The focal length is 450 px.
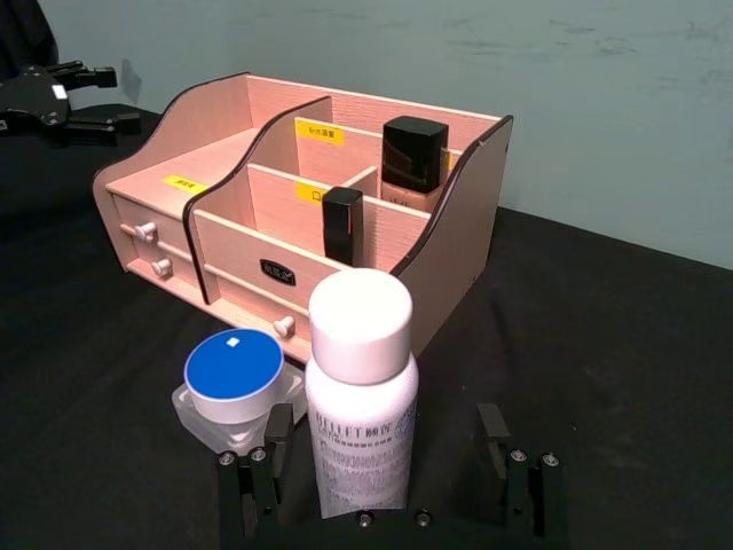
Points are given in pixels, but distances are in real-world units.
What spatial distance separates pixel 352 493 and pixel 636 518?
0.155m

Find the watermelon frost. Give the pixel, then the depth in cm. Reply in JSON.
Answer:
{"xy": [234, 383], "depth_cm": 23.5}

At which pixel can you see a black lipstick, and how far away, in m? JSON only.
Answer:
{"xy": [343, 222], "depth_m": 0.263}

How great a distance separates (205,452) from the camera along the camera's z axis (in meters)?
0.264

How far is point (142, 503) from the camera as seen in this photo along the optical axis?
24.0 cm

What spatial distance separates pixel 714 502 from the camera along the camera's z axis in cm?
23.8

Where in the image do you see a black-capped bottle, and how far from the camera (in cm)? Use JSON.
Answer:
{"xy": [414, 154], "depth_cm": 28.7}

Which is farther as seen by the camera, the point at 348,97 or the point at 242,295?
the point at 348,97

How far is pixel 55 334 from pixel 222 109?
0.249 meters

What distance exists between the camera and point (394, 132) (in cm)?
28.7

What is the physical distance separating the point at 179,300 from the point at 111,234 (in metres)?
0.085

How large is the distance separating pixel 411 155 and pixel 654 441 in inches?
8.96

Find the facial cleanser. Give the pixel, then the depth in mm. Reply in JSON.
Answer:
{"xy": [361, 402], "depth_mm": 155}

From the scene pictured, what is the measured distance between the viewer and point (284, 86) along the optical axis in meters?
0.429

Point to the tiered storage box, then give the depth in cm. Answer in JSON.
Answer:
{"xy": [454, 242], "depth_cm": 30.5}

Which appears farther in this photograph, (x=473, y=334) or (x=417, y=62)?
(x=417, y=62)

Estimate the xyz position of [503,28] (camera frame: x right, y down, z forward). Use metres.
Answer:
(0.133, -0.236, 0.427)

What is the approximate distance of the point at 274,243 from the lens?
0.920 ft

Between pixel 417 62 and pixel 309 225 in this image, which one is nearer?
pixel 309 225

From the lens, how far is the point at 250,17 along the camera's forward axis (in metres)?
0.590

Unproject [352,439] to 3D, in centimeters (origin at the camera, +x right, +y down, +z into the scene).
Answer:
(-0.4, 5.9, 16.2)

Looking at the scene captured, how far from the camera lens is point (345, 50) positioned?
535mm
